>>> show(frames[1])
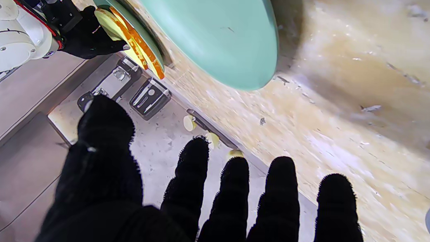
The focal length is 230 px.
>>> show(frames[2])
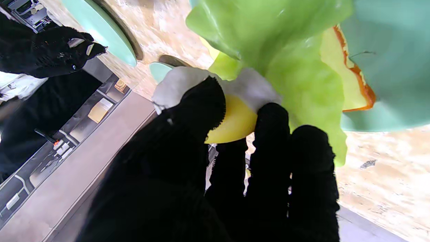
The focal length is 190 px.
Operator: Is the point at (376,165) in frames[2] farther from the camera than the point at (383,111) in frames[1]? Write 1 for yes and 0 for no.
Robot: 1
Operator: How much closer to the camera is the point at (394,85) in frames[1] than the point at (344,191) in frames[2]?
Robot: 19.5 cm
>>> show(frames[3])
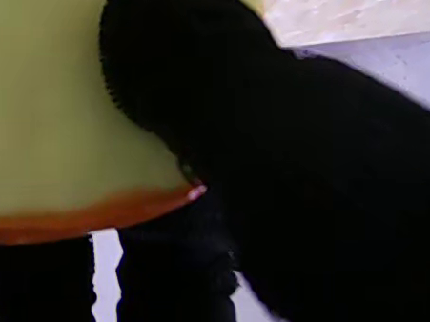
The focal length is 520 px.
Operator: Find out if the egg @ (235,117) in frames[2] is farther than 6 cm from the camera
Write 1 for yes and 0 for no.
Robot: 1
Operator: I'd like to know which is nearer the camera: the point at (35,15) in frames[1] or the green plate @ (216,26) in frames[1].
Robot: the green plate @ (216,26) in frames[1]
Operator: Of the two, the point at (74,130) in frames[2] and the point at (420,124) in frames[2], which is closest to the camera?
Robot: the point at (420,124) in frames[2]
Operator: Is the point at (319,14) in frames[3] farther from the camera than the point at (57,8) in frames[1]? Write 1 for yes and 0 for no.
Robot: 1
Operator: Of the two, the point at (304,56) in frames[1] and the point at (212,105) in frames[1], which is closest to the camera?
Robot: the point at (304,56) in frames[1]
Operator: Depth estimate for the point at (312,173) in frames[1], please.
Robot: 32.3 cm
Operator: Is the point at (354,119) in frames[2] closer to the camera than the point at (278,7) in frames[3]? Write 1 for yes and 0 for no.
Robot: 1
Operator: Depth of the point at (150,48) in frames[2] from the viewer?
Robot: 33.4 cm
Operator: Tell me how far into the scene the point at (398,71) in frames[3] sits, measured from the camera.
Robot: 73.6 cm
